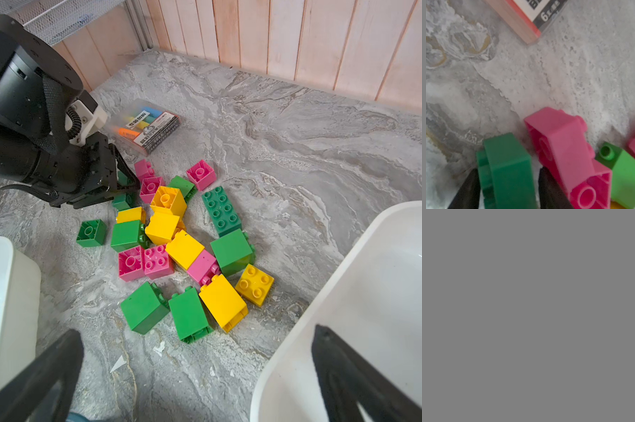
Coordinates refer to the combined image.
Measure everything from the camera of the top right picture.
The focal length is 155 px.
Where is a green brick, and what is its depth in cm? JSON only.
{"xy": [506, 162], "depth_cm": 7.2}
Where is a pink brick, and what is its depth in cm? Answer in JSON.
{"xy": [563, 149], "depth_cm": 7.9}
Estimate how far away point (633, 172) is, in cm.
11.6
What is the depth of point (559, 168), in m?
0.079
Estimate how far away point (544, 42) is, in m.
0.104
